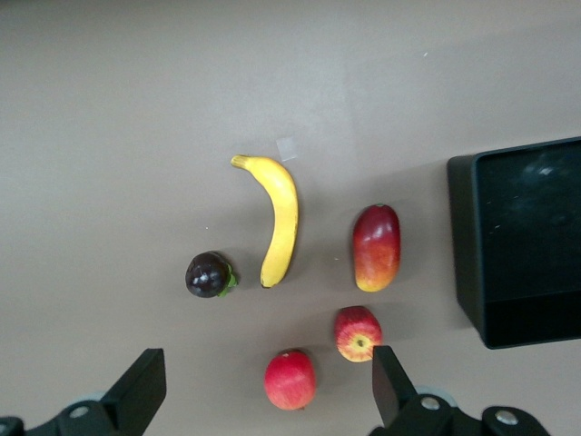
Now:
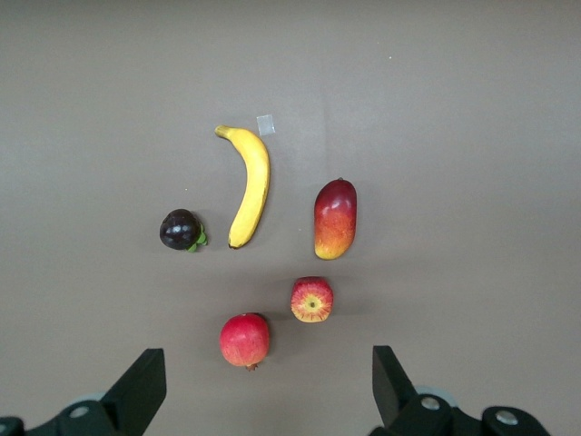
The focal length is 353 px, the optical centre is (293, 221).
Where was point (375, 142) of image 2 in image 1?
[413, 155]
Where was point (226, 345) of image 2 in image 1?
[273, 391]
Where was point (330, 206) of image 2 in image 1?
[371, 237]
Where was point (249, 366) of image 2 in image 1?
[298, 408]
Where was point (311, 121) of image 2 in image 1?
[339, 138]
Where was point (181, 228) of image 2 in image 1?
[208, 276]
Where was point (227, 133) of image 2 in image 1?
[245, 163]
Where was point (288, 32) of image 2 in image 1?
[302, 37]
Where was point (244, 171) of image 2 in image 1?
[269, 204]
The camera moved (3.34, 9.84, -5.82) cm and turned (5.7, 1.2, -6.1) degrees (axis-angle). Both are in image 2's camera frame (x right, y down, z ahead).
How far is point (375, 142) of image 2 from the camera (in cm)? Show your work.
Same point in image 1: (413, 155)
Lens distortion: small
Corrected for the turn = (413, 155) rotated by (-5.7, -1.2, 6.1) degrees = (408, 203)
Disparity in y = 203 - 142 = 61 px
Pixels from centre = 203 - 221 = -18 px
Depth = (focal length × move down - pixels from centre × move ahead) / disparity = (353 × 9.84 - (-18) × (-5.82)) / 61 = (3473.52 - 104.76) / 61 = 3368.76 / 61 = 55.2 cm
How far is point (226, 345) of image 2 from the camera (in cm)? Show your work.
Same point in image 1: (273, 391)
Lens distortion: small
Corrected for the turn = (273, 391) rotated by (-5.7, -1.2, 6.1) degrees = (243, 433)
Disparity in y = 433 - 345 = 88 px
Pixels from centre = 433 - 221 = 212 px
Depth = (focal length × move down - pixels from centre × move ahead) / disparity = (353 × 9.84 - 212 × (-5.82)) / 88 = (3473.52 - (-1233.84)) / 88 = 4707.36 / 88 = 53.5 cm
